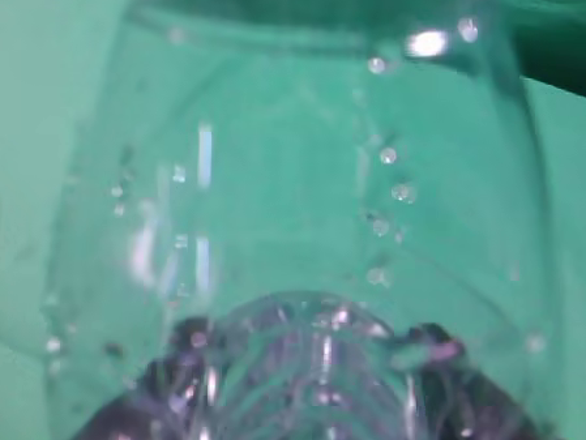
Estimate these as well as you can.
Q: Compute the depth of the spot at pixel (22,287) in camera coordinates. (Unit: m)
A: Approx. 0.342 metres.
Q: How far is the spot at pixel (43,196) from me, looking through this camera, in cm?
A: Approx. 38.1 centimetres.
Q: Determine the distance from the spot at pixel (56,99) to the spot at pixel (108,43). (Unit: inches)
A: Approx. 2.7 inches.
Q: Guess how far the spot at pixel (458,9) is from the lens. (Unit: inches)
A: Approx. 18.7 inches.
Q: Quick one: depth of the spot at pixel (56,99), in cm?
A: Approx. 43.3 centimetres.
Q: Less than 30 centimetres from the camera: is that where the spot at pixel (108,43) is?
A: No.
